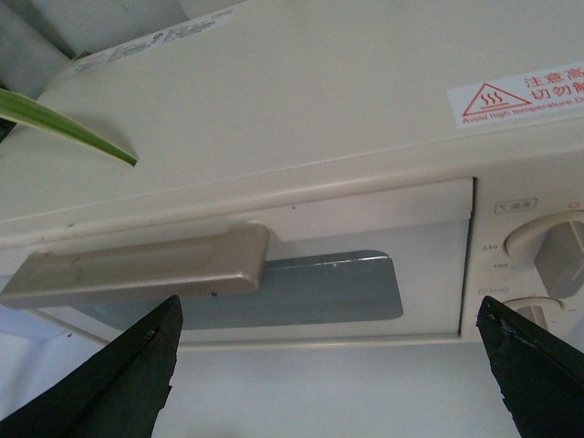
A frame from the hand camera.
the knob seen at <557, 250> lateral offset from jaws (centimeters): right: 9.0
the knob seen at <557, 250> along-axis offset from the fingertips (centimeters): 3.5
